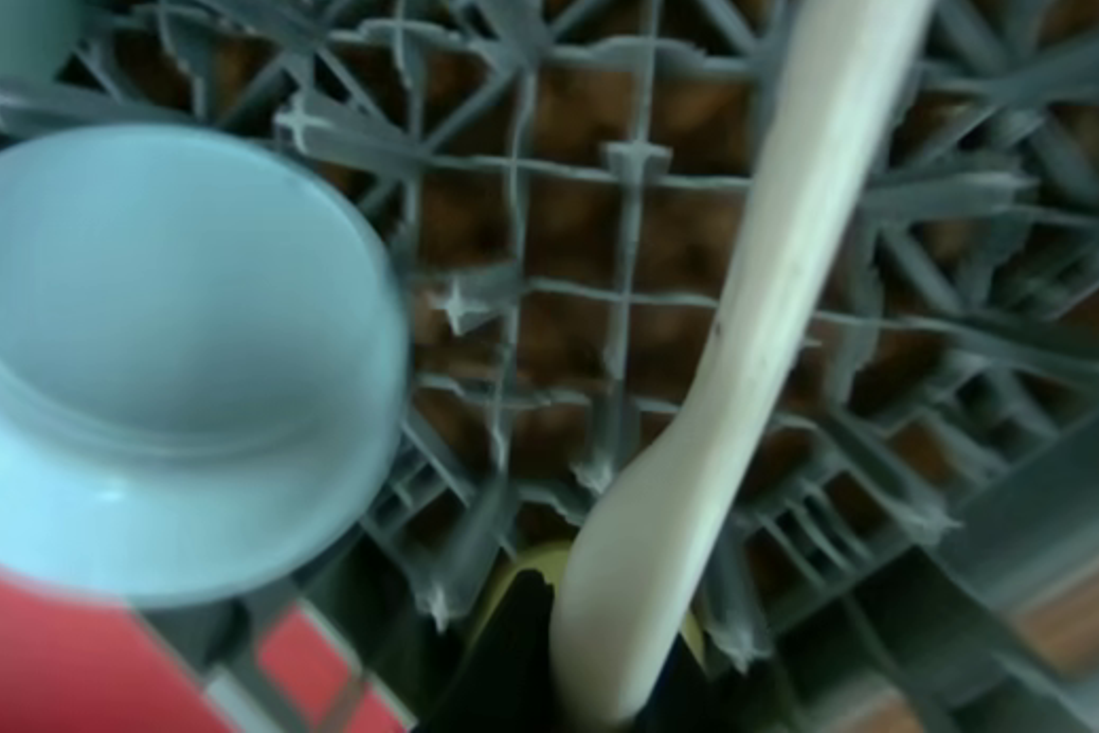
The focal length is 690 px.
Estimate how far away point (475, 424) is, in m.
0.250
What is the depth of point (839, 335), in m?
0.228
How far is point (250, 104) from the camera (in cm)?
22.8
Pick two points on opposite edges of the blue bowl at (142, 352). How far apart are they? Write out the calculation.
True span ~ 11.1 cm
Edges: (156, 126), (156, 606)
Span in pixels = 606 - 126 = 480 px
